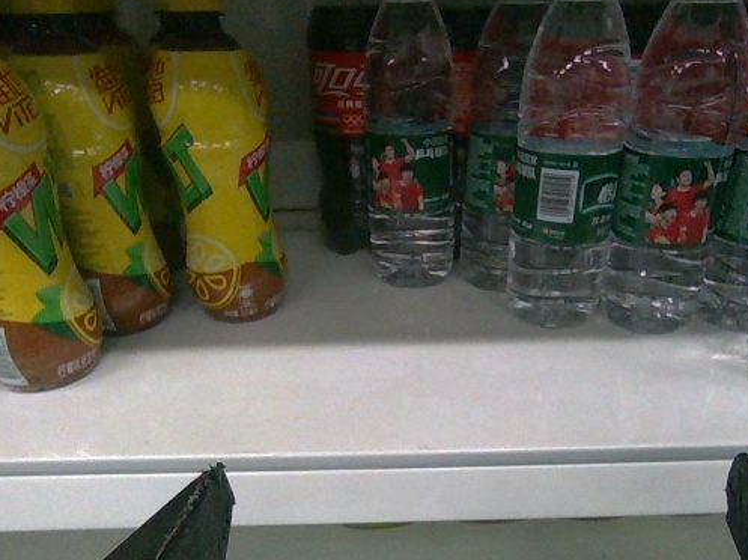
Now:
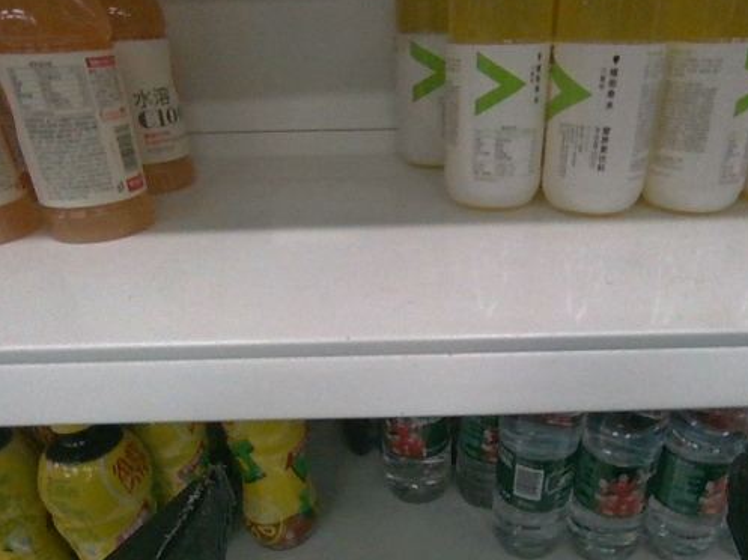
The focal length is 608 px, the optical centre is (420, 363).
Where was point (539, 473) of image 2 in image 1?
[572, 176]
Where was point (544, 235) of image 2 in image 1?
out of view
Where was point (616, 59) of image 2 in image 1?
out of view
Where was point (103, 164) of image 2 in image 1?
out of view
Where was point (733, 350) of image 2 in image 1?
out of view
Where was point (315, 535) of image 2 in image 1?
[282, 311]
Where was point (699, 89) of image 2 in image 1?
out of view
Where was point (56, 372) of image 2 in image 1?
out of view
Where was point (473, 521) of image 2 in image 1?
[482, 301]
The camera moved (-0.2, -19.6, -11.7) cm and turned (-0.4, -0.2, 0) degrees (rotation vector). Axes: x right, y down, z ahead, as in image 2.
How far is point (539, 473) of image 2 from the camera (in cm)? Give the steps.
Same point in image 1: (572, 176)
Lens distortion: small
Corrected for the turn = (572, 176) rotated by (0.4, 0.2, 0) degrees = (575, 171)
Disparity in y = 171 - 473 = -302 px
Pixels from centre = 171 - 363 = -192 px
Depth = (focal length · move down - pixels from centre · move ahead) / disparity = (608 · (-19.6) - (-192) · (-11.7)) / (-302) = (-11916.8 - 2246.4) / (-302) = -14163.2 / (-302) = 46.9 cm
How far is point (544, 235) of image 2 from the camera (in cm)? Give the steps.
Same point in image 1: out of view, so can't triangulate
Depth ≈ 36.4 cm
